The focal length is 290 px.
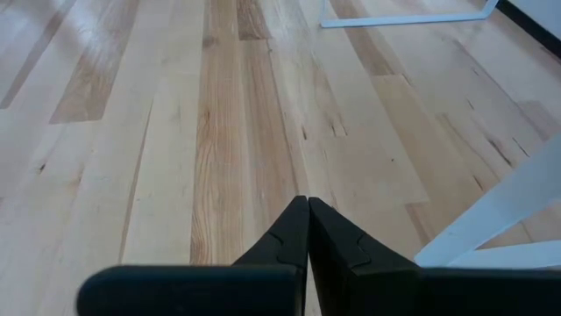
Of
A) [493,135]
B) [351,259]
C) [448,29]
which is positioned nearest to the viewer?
[351,259]

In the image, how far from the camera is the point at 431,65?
31.1 cm

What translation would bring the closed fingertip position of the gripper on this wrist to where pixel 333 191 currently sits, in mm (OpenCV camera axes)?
(28, 5, 105)

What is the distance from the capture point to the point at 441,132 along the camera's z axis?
25.1 centimetres

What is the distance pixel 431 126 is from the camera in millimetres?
256

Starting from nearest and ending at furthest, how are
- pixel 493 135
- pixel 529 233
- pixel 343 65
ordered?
pixel 529 233 → pixel 493 135 → pixel 343 65

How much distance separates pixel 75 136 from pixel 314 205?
0.792 feet

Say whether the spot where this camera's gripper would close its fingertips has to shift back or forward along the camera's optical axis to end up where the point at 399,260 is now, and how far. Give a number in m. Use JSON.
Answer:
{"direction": "back", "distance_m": 0.047}

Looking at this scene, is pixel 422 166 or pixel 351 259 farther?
pixel 422 166

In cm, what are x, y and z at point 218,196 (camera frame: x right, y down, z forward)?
(-4.6, 2.7, 21.1)

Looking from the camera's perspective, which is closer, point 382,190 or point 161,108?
point 382,190

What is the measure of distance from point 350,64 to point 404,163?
0.444 feet

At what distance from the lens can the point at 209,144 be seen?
24.1 centimetres

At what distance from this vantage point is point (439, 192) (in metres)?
0.214

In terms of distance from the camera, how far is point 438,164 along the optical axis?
230 millimetres

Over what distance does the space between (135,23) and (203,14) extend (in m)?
0.086

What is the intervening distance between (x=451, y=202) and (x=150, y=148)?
0.784ft

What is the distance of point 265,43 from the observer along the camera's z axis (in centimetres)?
33.3

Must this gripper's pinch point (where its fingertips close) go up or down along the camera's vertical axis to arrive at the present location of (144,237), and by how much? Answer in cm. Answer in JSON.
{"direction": "down", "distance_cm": 3.4}

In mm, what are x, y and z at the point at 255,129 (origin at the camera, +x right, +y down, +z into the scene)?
(-23, -26, 252)

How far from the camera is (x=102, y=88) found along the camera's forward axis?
283 mm

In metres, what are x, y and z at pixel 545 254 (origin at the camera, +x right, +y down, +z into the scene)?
(0.173, 0.062, 0.187)

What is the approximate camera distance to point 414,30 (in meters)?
0.355

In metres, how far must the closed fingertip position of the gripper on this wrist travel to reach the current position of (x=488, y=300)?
0.074

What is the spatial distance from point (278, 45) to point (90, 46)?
215 millimetres

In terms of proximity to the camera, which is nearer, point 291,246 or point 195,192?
point 291,246

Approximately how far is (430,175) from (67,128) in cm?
30.8
